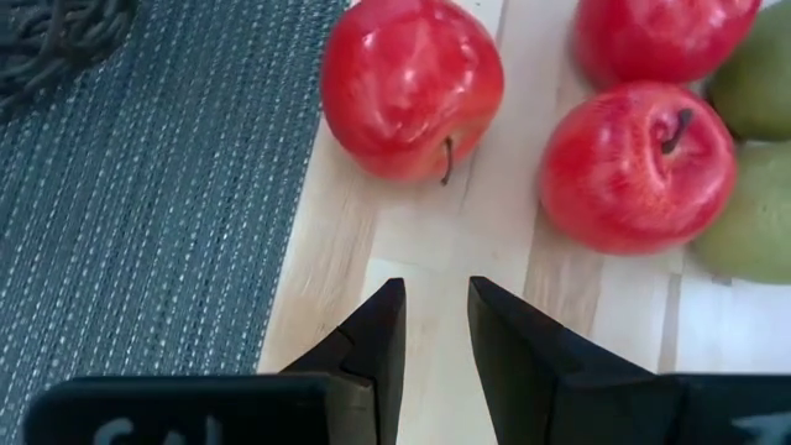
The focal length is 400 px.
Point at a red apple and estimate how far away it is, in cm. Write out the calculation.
Location: (413, 67)
Opposite edges: (321, 90), (502, 90)
Size in pixels = 502 - 321 = 181 px
Actual size ≈ 7.7 cm
Distance from the camera = focal length * actual size / size in pixels = 400 * 7.7 / 181 = 17.0 cm
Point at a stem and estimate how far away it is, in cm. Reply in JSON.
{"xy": [685, 115], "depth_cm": 16.5}
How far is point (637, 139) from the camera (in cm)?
16.7
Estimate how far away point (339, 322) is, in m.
0.20
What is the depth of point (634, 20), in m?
0.19
